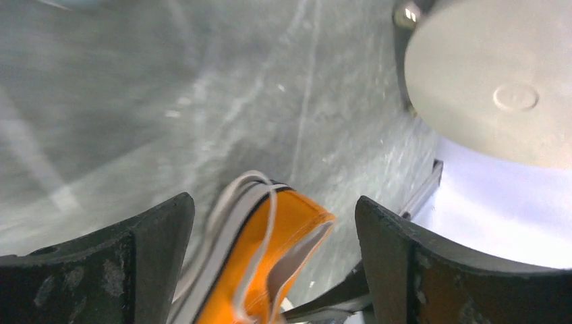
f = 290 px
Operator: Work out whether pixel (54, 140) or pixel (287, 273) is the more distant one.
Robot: pixel (287, 273)
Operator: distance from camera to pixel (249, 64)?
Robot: about 20.4 centimetres
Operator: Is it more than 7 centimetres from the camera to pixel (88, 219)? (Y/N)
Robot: Y
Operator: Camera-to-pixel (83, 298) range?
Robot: about 6.8 centimetres
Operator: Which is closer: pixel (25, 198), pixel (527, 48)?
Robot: pixel (25, 198)
